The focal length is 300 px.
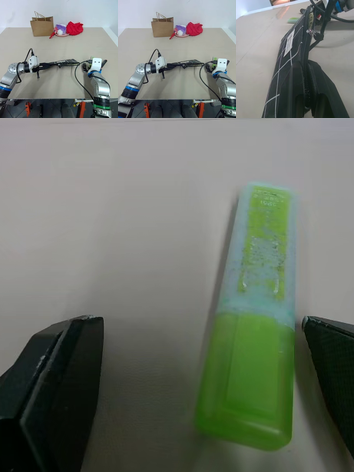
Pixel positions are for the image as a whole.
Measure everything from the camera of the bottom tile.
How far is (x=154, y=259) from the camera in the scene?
0.128 m

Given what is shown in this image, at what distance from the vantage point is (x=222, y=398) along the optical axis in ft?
0.261

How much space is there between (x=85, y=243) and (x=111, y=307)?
39 mm

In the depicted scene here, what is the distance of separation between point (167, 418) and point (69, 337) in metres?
0.039

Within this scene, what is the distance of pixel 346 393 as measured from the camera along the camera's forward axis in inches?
2.93

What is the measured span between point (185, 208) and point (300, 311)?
0.075m

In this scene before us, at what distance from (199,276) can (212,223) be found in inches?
1.36

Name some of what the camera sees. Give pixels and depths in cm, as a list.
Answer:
- highlighter (255,319): 9.4 cm

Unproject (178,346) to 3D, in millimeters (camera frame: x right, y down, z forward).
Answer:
(0, 17, 102)

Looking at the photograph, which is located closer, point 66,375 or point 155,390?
point 66,375

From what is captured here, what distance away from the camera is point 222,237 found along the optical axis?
13.7 centimetres

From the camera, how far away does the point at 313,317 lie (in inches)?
3.77

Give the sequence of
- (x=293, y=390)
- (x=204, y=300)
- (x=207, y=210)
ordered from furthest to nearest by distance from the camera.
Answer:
1. (x=207, y=210)
2. (x=204, y=300)
3. (x=293, y=390)

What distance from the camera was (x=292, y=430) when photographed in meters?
0.089

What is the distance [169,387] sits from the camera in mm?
95

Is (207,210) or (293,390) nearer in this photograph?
(293,390)

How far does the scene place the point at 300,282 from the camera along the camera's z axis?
0.120 metres

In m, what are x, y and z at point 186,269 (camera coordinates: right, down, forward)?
(0.004, -0.010, 0.124)
